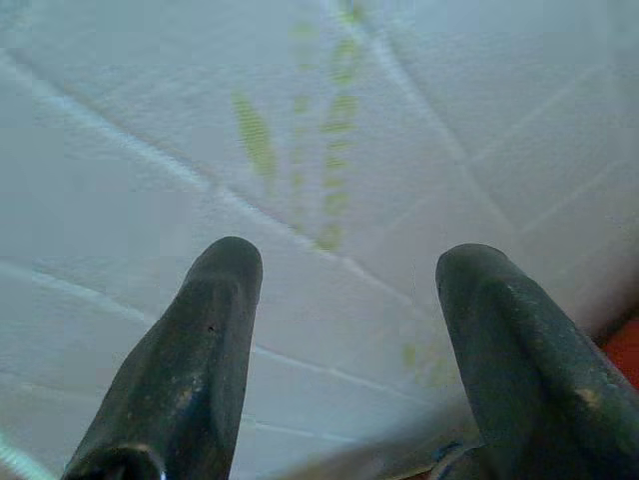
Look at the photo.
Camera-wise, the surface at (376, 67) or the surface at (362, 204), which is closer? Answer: The surface at (376, 67), it seems.
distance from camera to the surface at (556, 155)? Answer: Estimated at 256 millimetres.
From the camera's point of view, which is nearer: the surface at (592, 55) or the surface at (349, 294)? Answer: The surface at (592, 55) is the nearer one.
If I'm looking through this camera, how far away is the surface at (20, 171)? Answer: Maybe 182 millimetres.
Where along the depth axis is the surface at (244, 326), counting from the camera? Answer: It's roughly 81 millimetres from the lens.
